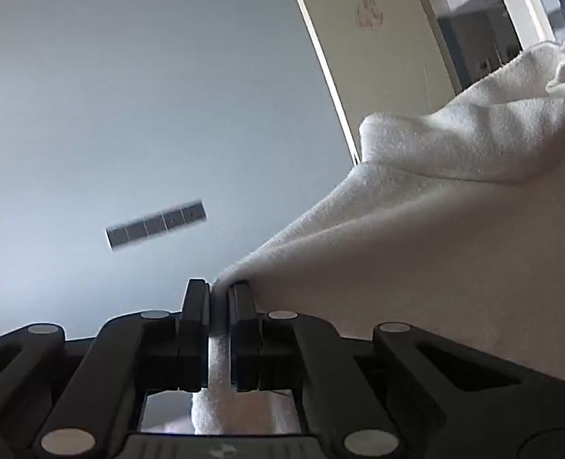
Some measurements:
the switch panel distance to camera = 2.22 m
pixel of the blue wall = <52, 122>
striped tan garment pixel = not visible
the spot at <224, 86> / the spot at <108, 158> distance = 0.64 m
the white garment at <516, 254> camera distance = 0.18 m
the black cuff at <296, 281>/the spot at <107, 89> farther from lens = black cuff not found
